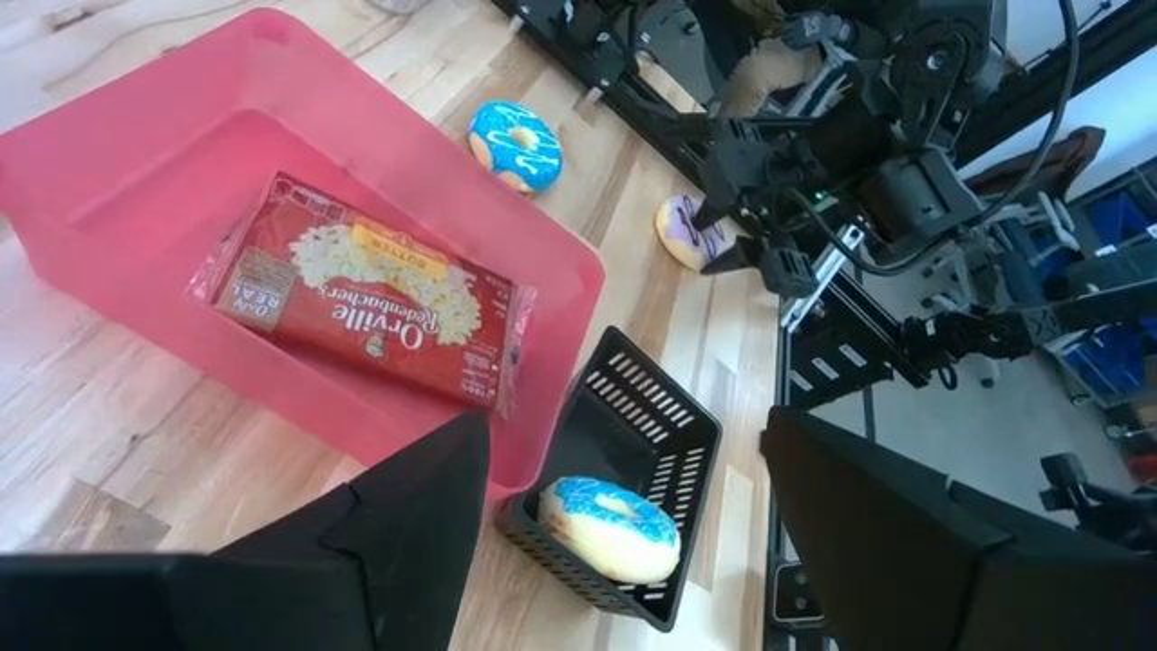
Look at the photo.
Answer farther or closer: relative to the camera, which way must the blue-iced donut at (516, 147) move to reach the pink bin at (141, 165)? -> Closer.
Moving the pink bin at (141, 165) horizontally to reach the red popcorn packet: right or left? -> Right.
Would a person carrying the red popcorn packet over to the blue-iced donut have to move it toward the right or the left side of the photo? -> Right.
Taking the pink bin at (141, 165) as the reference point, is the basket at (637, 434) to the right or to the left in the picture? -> Right.
